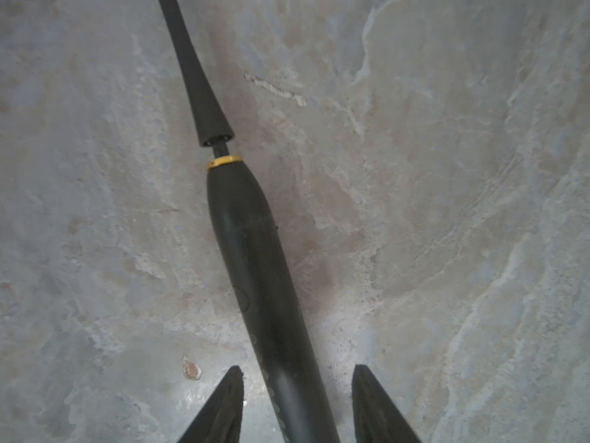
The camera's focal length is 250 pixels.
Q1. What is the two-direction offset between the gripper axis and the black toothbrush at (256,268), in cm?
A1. left by 1.6 cm and up by 3.5 cm

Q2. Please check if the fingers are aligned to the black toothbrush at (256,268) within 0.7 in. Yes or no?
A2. no

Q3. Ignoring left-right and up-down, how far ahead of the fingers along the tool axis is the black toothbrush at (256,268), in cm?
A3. 1.6 cm

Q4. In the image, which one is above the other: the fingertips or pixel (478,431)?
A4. the fingertips

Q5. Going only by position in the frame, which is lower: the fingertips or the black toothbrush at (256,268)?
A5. the fingertips

